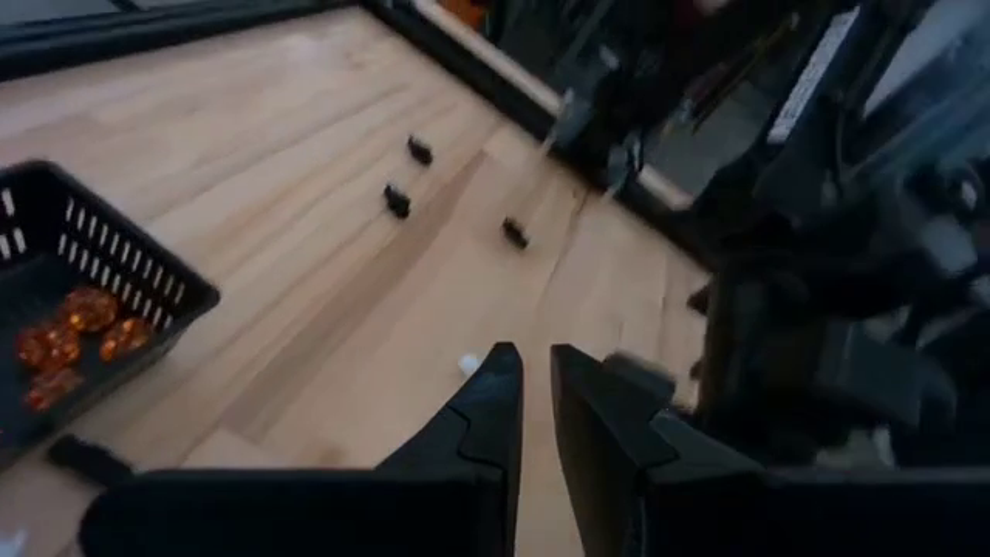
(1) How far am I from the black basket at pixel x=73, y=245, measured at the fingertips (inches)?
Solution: Around 11.0in.
